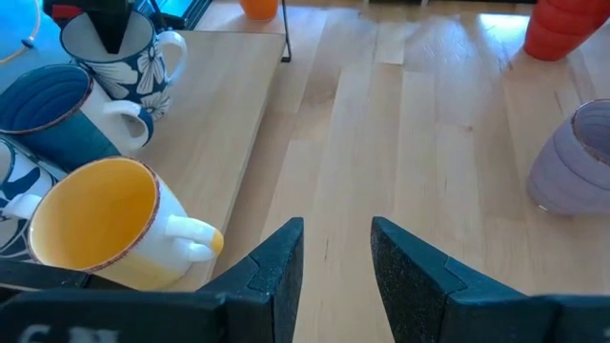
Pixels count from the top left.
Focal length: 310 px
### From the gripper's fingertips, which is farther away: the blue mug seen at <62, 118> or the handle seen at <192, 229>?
the blue mug

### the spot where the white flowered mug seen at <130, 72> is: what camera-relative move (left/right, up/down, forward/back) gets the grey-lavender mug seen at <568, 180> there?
left: 0.421 meters, up: 0.107 meters, forward: 0.022 meters

